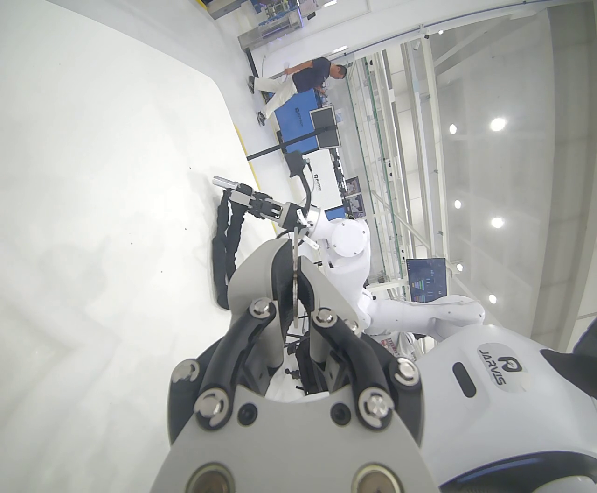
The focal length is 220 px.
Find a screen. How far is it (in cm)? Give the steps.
Position in the image: (427, 279)
Opposite edges: (408, 281), (446, 279)
Apparent size = √((446 - 408)² + (281 - 279)²) = 38 px
True size ≈ 63.9 cm
Depth = focal length · true size / apparent size = 220 · 63.9 / 38 = 369.9 cm
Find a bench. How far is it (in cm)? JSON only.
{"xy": [92, 139], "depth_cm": 24.2}
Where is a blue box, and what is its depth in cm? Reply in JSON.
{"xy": [292, 124], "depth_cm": 419.1}
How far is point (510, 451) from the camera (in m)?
0.281
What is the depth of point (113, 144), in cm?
26.7
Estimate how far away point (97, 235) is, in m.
0.228
